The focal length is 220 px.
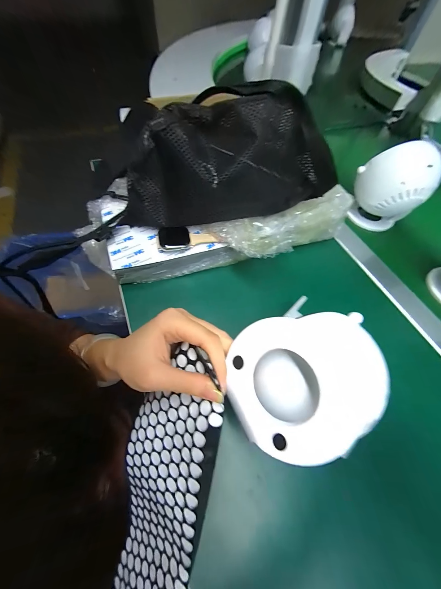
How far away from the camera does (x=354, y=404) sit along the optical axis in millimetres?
156

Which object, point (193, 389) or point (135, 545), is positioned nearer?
point (193, 389)

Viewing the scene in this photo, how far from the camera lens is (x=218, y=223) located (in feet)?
0.991

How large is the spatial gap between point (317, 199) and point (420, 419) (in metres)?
0.310

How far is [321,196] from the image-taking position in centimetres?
32.0

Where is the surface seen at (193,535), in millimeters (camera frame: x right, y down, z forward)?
(-19, 170, 158)

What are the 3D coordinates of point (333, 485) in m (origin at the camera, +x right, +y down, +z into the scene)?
(0.134, 0.226, 0.266)

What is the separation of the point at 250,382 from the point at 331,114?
0.908 meters

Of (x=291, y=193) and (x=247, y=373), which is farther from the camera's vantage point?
(x=291, y=193)

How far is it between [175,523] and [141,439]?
6.2 cm

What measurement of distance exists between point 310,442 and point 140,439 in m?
0.139

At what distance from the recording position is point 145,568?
18.5 centimetres

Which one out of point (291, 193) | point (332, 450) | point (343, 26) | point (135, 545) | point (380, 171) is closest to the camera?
point (332, 450)

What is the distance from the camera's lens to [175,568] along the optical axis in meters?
0.165

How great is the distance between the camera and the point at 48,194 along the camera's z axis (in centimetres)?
175.0

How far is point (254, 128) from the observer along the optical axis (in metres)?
0.247

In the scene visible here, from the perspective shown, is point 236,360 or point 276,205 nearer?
point 236,360

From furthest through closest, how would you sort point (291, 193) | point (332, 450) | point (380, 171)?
1. point (380, 171)
2. point (291, 193)
3. point (332, 450)

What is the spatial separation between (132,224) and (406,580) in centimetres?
45.3

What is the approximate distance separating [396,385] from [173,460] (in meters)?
0.303

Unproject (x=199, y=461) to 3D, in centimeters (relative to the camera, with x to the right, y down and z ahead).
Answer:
(-1.5, 11.9, 15.9)

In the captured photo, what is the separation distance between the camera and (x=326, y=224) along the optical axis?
1.109 feet

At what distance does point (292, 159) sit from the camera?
27.4cm
